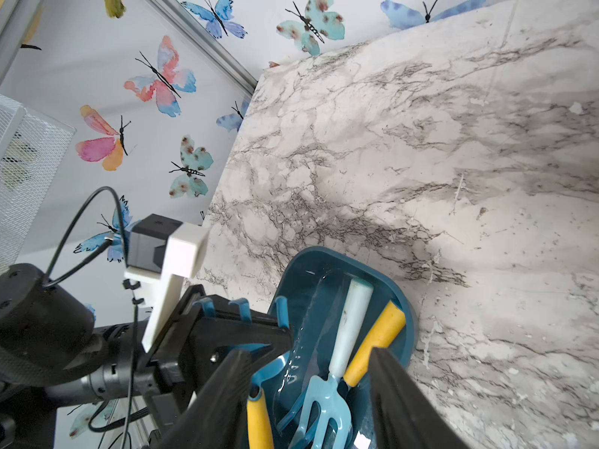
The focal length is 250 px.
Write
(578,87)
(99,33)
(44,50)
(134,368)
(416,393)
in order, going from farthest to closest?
(99,33) → (44,50) → (578,87) → (134,368) → (416,393)

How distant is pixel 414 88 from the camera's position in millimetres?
350

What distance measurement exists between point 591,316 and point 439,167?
0.178m

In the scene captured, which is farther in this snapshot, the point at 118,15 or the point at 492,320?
the point at 118,15

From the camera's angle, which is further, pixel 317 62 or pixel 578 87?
pixel 317 62

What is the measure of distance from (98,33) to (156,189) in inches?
11.57

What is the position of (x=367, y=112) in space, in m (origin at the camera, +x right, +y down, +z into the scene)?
(0.107, -0.164, 0.391)

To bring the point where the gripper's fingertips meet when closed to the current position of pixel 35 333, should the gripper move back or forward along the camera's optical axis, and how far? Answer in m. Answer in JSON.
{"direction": "forward", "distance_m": 0.052}

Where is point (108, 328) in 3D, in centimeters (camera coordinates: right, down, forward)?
(-14.7, 7.5, 19.5)

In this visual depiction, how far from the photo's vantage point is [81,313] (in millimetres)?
170

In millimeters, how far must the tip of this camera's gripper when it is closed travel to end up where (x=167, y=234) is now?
112

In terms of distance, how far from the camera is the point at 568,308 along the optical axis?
203 millimetres

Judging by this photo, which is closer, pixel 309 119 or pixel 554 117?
pixel 554 117

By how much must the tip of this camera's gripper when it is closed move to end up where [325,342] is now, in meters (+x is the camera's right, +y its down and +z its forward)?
(0.028, 0.090, 0.228)

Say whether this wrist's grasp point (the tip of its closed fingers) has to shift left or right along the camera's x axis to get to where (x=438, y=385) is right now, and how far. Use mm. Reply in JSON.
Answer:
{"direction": "right", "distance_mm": 129}

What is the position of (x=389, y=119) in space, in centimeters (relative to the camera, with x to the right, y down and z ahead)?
(13.0, -14.2, 36.2)

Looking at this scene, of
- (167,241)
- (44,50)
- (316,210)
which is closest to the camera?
(167,241)

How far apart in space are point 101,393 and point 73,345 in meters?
0.043

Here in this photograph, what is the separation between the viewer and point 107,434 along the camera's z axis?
61.4 centimetres

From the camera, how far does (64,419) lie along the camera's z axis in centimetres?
56.2

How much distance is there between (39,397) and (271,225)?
0.327m

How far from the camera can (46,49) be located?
0.439 metres

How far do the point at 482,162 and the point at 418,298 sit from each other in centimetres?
15.5

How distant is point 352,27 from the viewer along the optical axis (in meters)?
0.437

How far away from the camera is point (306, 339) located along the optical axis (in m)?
0.339

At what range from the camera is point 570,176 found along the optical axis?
223 mm

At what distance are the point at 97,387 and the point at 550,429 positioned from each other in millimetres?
339
